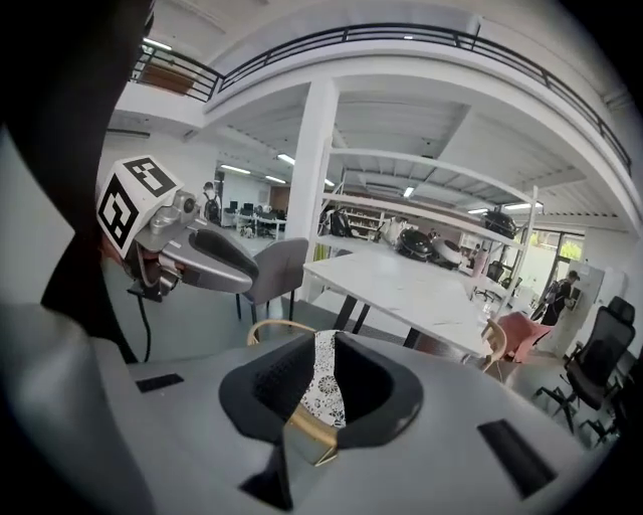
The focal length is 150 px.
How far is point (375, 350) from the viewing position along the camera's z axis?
0.07 metres

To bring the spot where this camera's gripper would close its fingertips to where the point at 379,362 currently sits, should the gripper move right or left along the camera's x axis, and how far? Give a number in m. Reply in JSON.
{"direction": "right", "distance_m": 0.034}

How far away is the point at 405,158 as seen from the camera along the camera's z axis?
3.328 feet

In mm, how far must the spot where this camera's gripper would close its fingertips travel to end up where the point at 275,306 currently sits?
1482

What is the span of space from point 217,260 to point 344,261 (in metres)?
0.71

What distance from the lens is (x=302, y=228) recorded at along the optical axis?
1.33m

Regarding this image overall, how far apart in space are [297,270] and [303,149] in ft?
3.53

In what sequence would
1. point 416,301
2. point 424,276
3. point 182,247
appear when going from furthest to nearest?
point 424,276, point 416,301, point 182,247

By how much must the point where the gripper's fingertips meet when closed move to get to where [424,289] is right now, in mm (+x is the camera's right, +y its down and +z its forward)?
(478, 91, 509)

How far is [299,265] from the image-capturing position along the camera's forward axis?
3.061 ft

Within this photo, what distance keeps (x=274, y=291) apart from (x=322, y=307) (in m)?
0.86

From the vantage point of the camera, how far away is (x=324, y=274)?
0.60 m

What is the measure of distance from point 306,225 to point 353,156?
0.79 metres

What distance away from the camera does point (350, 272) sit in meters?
0.67

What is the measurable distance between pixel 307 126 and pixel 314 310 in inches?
69.87

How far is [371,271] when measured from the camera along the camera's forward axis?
73.9cm

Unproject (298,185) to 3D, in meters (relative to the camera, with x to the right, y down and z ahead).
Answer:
(-0.210, -0.646, 1.267)

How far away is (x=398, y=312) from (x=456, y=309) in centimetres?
30.6

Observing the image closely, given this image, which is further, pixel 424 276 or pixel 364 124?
pixel 364 124

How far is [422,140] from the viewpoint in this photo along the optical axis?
1.97 meters

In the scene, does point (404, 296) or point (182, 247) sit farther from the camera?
point (404, 296)

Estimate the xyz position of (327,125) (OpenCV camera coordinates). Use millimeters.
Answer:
(43, -1220, 1130)

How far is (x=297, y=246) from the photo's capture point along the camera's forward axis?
2.730 ft

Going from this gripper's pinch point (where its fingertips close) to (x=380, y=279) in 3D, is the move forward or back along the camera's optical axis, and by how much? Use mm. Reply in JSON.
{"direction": "forward", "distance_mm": 543}

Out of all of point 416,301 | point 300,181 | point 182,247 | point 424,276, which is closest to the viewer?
point 182,247

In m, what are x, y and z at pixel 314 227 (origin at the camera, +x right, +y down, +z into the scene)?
(-0.069, -0.281, 1.389)
